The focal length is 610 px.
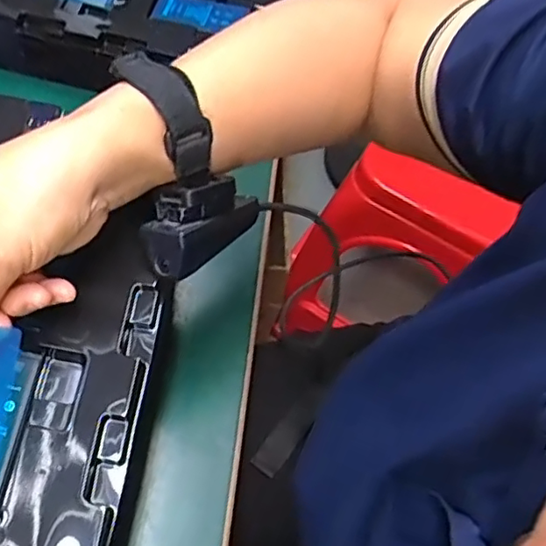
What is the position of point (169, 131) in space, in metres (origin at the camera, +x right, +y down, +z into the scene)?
(-0.053, -0.069, 0.301)

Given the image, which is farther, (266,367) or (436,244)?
(436,244)

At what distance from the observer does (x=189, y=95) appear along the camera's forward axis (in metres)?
0.308

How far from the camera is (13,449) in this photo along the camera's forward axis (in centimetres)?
27.1

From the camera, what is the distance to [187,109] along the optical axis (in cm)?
30.6

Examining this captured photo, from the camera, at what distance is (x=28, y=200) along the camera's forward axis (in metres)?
0.258

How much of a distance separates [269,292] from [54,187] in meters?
0.817

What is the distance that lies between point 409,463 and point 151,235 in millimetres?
174

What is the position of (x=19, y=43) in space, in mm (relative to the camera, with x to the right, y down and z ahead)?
(-232, -209, 536)

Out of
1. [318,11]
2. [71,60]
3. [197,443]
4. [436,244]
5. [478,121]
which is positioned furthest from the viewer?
[436,244]

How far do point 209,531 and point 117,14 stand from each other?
1.476 ft

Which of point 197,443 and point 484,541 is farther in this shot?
point 197,443

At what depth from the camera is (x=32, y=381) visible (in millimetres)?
293

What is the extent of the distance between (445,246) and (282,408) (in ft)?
1.607

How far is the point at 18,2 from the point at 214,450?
42.9 centimetres

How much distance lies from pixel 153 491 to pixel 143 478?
0.012m

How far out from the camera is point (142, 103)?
0.967ft

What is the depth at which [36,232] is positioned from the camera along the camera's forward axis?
0.263m

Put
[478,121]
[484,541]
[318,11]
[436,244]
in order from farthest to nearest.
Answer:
[436,244] → [318,11] → [478,121] → [484,541]

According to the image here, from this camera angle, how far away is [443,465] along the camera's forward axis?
0.956ft

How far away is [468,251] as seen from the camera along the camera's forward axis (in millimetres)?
929

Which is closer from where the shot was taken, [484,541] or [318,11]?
[484,541]

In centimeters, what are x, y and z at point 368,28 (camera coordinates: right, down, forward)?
(5.1, -14.0, 37.5)
